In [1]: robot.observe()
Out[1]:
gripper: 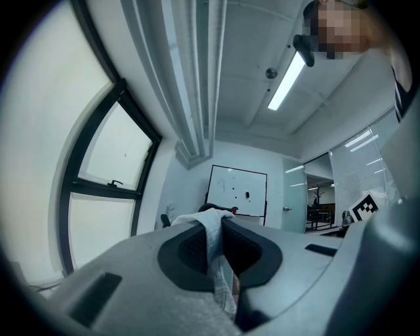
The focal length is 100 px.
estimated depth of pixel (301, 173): 224 centimetres
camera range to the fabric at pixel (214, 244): 8 centimetres
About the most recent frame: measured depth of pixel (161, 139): 136 centimetres
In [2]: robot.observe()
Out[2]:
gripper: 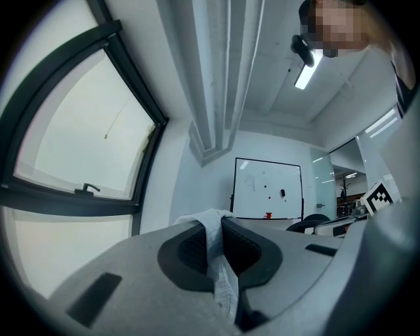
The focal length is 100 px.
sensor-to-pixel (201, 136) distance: 157 centimetres
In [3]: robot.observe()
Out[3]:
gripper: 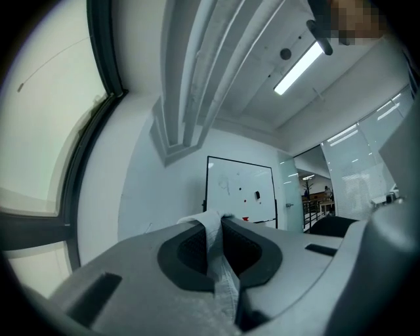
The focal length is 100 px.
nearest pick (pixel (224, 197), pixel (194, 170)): pixel (224, 197)
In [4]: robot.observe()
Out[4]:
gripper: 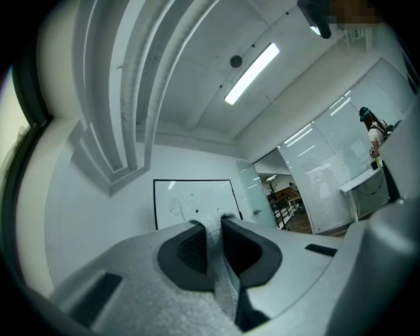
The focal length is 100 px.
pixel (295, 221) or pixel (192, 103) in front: pixel (192, 103)
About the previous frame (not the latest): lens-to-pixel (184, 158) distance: 150 centimetres
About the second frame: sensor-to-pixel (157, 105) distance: 74 centimetres
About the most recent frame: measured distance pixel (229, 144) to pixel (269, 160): 167 centimetres
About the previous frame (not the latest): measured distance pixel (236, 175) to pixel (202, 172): 52 centimetres
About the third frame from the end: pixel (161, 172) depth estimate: 75 centimetres
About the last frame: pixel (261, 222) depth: 193 centimetres
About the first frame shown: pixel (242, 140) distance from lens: 256 centimetres
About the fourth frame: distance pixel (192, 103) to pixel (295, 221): 484 centimetres
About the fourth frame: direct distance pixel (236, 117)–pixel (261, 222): 273 centimetres
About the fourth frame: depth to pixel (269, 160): 334 centimetres
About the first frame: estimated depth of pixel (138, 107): 79 centimetres
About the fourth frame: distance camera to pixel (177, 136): 204 centimetres
